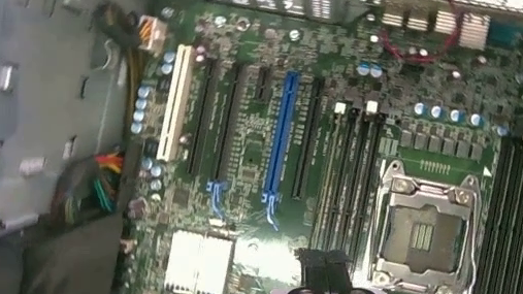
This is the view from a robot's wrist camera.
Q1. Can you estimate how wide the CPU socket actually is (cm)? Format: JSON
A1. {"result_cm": 7.5}

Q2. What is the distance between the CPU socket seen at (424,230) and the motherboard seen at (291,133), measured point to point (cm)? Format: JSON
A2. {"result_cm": 12.1}

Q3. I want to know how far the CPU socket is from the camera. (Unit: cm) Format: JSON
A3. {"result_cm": 29.7}

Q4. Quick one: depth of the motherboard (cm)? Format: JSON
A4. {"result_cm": 30.6}

